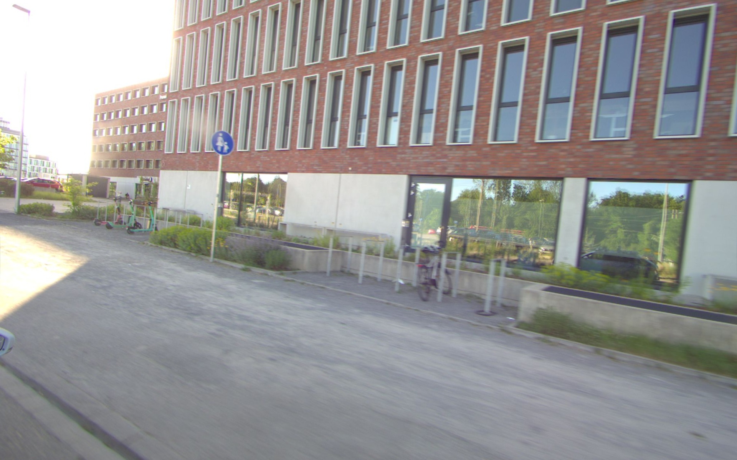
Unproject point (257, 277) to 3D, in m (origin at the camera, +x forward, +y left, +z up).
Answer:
(8.17, 2.44, -0.78)

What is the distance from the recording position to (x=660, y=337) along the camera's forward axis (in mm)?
5564

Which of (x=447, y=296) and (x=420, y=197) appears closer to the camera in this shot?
(x=447, y=296)

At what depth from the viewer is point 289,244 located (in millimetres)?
10533

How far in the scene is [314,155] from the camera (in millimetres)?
15446

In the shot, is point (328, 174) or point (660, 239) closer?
point (660, 239)

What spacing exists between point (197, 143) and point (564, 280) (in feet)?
63.6

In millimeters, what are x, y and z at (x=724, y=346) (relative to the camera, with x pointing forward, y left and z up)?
(5180, -4846, -1398)

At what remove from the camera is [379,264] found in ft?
32.9

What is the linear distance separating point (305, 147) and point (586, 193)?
1074 centimetres

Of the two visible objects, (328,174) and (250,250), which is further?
(328,174)

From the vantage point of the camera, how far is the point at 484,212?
1173 cm

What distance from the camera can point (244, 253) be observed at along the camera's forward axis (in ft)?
31.1

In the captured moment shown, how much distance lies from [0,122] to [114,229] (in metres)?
28.0

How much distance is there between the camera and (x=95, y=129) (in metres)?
77.1

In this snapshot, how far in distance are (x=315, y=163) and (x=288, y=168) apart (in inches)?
65.1

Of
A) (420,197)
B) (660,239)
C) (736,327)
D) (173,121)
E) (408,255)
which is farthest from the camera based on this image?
(173,121)

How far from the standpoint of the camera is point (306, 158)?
618 inches

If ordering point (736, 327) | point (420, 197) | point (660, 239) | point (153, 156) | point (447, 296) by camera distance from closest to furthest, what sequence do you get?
1. point (736, 327)
2. point (447, 296)
3. point (660, 239)
4. point (420, 197)
5. point (153, 156)

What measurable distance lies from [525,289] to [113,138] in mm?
84967

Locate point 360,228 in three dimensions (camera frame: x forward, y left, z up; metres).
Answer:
(14.12, 0.37, 0.41)

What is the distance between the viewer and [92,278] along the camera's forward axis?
258 inches

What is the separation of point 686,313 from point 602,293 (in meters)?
1.58
